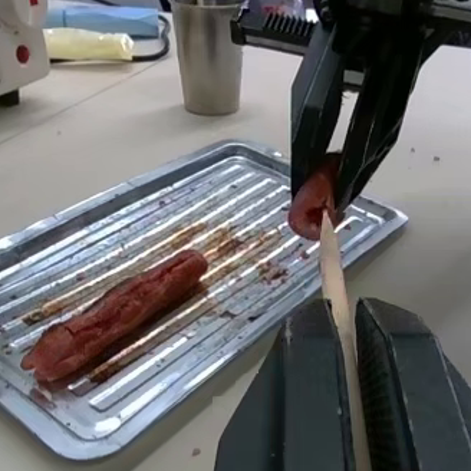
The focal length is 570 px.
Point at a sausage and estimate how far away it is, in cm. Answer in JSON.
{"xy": [69, 345], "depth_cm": 21.2}
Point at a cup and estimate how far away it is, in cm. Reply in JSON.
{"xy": [210, 58], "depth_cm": 45.2}
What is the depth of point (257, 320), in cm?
24.1
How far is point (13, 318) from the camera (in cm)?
23.8
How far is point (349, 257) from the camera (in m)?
0.282
